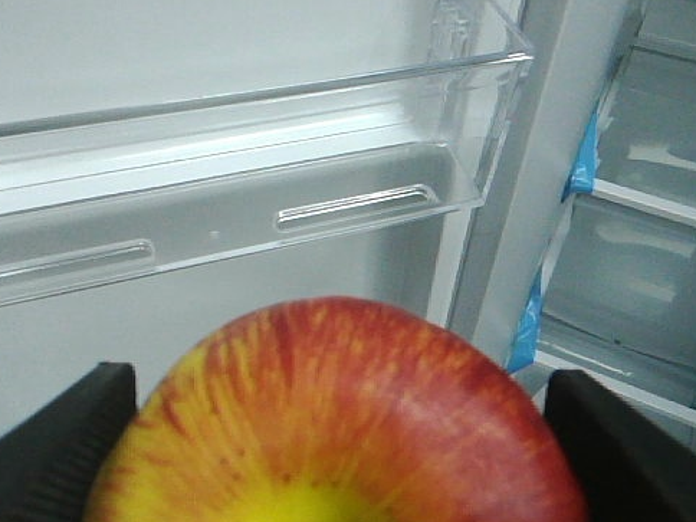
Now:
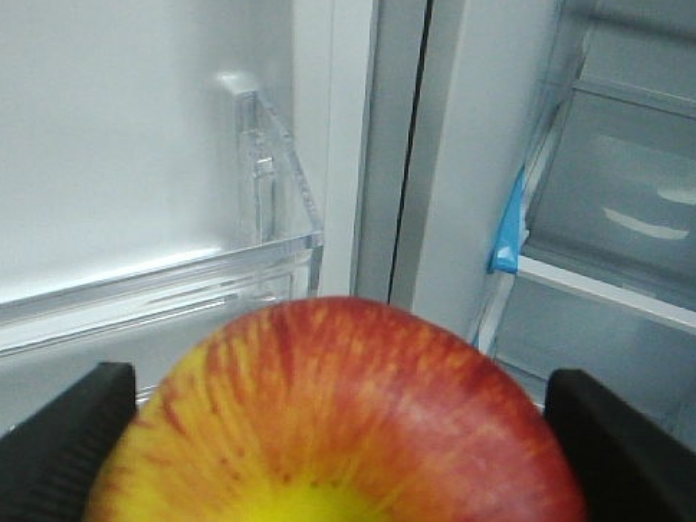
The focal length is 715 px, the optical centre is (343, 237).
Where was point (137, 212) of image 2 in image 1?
[354, 68]
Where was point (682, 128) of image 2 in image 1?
out of view
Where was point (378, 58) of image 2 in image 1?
out of view
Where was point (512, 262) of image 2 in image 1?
[587, 183]
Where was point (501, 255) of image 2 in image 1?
[578, 176]
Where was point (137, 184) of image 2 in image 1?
[358, 45]
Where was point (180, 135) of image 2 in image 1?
[394, 6]
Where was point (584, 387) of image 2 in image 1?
on the gripper
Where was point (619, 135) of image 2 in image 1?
[666, 90]
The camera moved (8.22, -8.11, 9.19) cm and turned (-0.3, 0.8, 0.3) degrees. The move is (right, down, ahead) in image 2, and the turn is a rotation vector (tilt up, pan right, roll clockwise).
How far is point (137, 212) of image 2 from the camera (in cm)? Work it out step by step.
In image 1: (354, 68)
Lens distortion: small
Corrected for the turn = (354, 68) rotated by (0.3, -0.8, -0.3) degrees = (343, 64)
Shift in x = 343 - 137 = 206 px
Pixels from centre = 343 - 343 = 0 px
Depth = (focal length · move right - pixels from centre · move ahead) / shift = (715 · 8.22 - 0 · 9.19) / 206 = (5877.3 - 0) / 206 = 5877.3 / 206 = 28.5 cm
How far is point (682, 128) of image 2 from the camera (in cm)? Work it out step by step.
In image 1: out of view, so can't triangulate
Depth ≈ 86.0 cm
